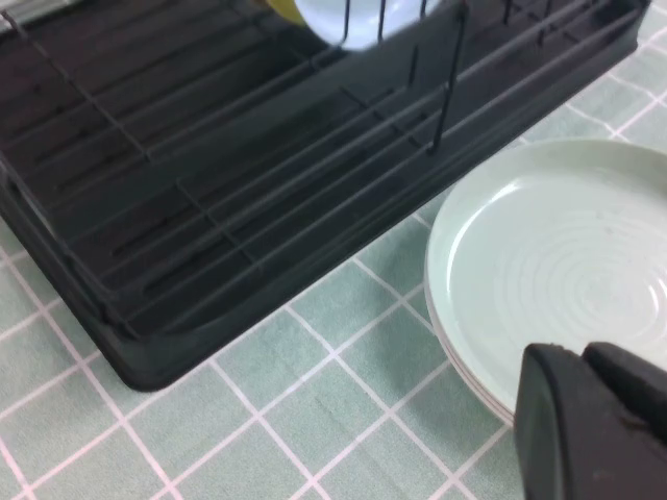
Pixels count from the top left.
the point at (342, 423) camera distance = 29.7 cm
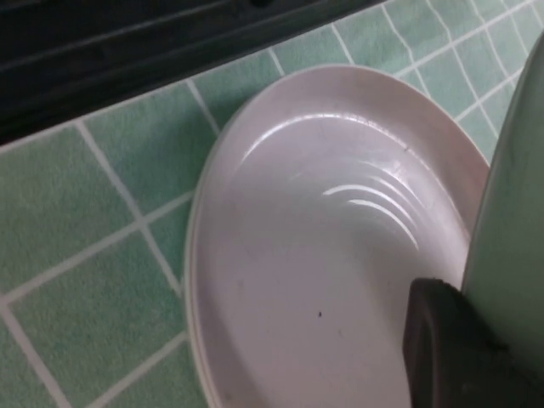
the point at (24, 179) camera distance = 15.2 cm
